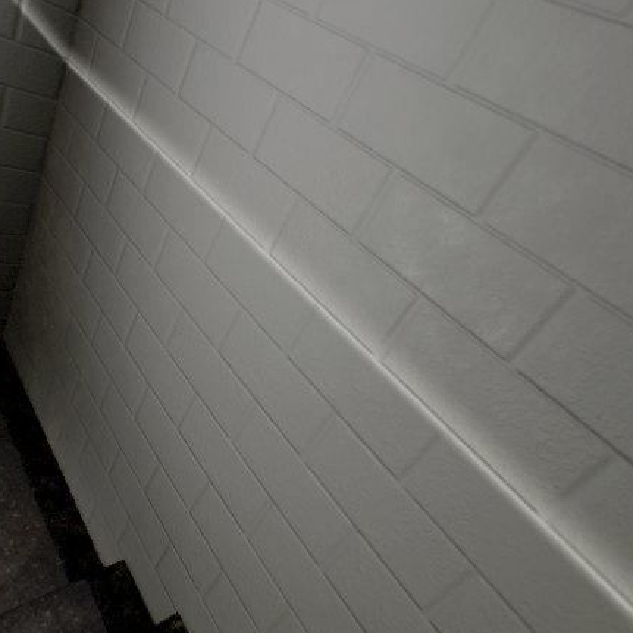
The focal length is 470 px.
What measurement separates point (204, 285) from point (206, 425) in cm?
41

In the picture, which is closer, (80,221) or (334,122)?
(334,122)

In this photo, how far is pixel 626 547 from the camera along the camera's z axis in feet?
2.51

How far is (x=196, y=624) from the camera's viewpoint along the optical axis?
4.70ft

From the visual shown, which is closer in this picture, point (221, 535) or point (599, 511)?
point (599, 511)

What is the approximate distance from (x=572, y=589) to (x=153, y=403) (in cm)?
122

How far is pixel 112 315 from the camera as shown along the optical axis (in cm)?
168

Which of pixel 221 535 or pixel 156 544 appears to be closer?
pixel 221 535

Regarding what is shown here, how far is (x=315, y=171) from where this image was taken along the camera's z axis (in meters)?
1.09

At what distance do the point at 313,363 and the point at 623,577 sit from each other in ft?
2.15

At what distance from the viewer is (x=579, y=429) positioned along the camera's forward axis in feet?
2.61

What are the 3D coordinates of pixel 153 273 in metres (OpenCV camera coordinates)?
(-0.55, -0.14, 1.51)

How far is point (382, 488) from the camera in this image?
101cm

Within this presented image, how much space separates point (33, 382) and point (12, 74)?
138cm

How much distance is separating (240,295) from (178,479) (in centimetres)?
66

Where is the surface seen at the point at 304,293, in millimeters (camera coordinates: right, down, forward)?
(-35, -55, 1123)

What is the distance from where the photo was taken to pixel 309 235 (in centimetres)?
111

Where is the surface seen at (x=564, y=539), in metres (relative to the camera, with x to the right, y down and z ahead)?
(0.40, 0.37, 0.81)

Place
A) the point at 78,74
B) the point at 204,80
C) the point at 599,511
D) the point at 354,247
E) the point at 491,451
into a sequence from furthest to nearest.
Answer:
the point at 78,74
the point at 204,80
the point at 354,247
the point at 491,451
the point at 599,511

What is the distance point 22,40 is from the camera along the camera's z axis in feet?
5.52

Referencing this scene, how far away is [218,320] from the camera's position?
1.32 metres

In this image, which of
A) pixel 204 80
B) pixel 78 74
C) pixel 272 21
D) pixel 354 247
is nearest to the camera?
pixel 354 247

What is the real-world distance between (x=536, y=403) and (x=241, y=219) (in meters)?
0.81
